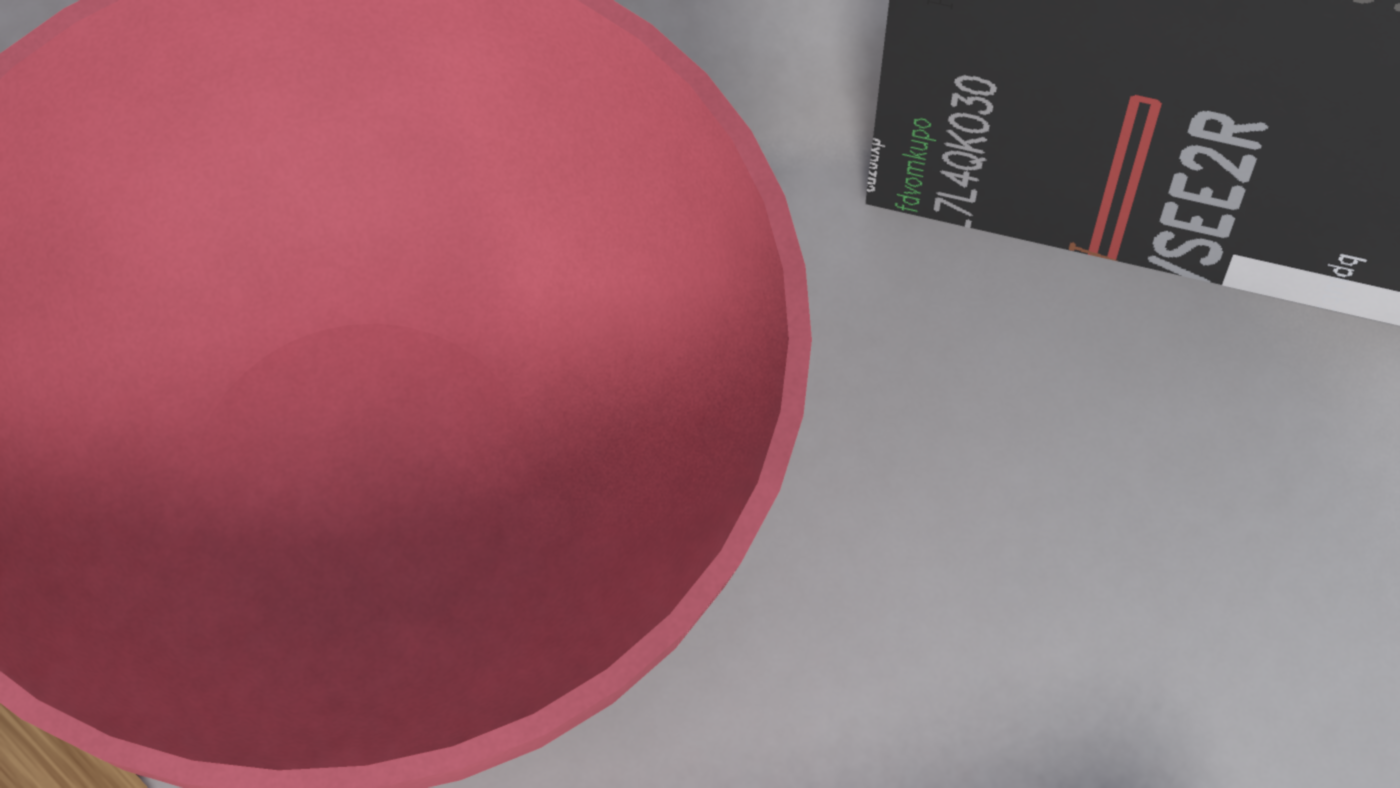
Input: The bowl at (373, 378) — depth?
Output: about 0.394 m
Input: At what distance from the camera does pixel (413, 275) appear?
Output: about 0.401 m
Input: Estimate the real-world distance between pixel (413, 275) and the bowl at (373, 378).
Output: about 0.018 m
